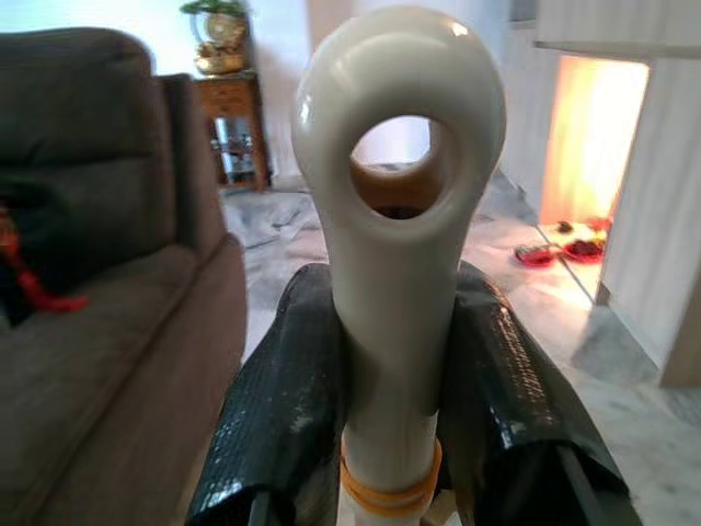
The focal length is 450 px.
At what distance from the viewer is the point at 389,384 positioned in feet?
0.252

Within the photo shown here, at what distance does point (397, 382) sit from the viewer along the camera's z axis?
0.077 metres

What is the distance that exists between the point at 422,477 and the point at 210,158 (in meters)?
1.030

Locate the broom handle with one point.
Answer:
(395, 219)

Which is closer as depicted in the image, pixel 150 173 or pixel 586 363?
pixel 150 173

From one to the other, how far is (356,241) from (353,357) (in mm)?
22

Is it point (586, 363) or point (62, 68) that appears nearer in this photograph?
point (62, 68)

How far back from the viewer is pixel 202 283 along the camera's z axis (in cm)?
91.1

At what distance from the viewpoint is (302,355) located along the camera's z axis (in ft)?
0.203

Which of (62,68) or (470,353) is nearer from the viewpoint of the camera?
(470,353)

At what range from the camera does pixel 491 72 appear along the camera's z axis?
61 millimetres

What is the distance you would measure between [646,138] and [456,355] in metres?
1.440

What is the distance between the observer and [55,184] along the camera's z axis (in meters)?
0.791

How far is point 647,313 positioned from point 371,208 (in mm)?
1452

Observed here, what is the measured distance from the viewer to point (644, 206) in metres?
1.246

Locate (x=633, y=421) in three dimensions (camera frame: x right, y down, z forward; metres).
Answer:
(0.685, 0.387, 1.093)

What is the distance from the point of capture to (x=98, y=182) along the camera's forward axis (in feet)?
2.632

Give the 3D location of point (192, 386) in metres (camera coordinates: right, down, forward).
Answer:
(-0.314, 0.235, 0.856)
